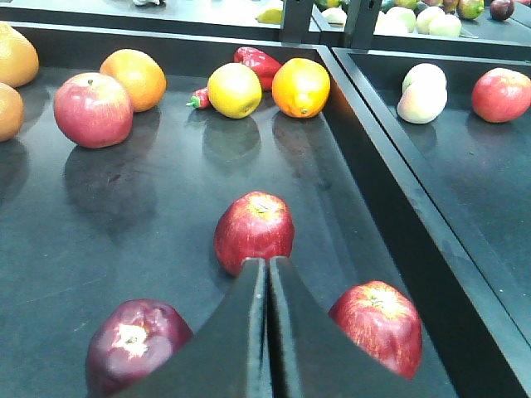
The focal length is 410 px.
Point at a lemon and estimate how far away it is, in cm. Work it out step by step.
Position in the image: (235, 87)
Edges: (214, 70), (254, 109)
Apparent size = √((254 - 214)² + (109 - 70)²) = 56 px
Physical size ≈ 8.4 cm
Depth = focal length × physical size / apparent size = 410 × 8.4 / 56 = 61.5 cm
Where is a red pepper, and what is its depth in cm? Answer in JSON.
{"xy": [264, 65], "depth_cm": 72.4}
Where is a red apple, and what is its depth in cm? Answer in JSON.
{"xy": [373, 313], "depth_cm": 29.3}
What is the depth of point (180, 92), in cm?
72.2
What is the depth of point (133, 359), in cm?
25.3
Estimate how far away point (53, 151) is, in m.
0.541
